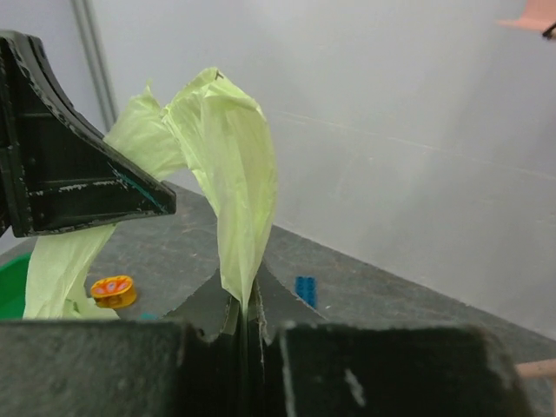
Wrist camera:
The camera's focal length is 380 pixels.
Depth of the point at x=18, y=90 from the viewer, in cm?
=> 17.0
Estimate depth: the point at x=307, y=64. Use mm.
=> 550
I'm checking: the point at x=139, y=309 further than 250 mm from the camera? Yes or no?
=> Yes
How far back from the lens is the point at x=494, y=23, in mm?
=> 416
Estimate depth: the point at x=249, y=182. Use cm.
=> 9.8
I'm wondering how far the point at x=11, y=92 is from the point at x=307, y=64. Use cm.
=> 44.7
